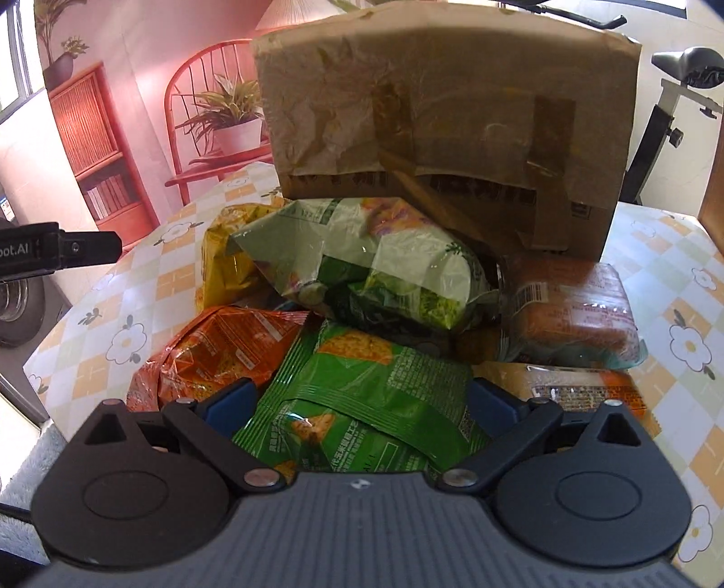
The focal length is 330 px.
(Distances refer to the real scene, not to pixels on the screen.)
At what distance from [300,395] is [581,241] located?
0.724ft

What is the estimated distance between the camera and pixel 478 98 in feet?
0.593

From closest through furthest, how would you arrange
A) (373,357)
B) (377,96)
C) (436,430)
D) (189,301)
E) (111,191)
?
(436,430) → (373,357) → (377,96) → (189,301) → (111,191)

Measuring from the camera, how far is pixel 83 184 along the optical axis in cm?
68.9

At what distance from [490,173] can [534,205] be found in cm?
4.0

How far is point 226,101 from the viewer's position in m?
0.745

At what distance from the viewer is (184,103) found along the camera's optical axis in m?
0.701

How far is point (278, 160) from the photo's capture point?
288mm

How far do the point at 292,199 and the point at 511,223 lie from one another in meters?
0.202

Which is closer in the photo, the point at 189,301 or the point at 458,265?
the point at 458,265

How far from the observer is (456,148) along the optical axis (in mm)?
212

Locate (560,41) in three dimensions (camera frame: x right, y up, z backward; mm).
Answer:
(117, 150, -127)

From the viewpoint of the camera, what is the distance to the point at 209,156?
0.826m

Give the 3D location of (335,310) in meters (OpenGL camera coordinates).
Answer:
(-0.013, -0.007, -0.182)

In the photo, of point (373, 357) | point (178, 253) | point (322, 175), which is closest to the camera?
point (373, 357)

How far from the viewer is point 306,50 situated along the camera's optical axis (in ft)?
0.659

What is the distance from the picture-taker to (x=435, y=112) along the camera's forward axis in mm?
200

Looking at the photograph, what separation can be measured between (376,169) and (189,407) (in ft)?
0.720

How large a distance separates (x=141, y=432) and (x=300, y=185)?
27.2cm

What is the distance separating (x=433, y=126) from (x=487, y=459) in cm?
21.3

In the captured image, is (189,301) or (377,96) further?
(189,301)

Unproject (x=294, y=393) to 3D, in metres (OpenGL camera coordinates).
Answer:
(-0.031, -0.045, -0.154)

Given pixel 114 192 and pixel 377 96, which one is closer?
pixel 377 96
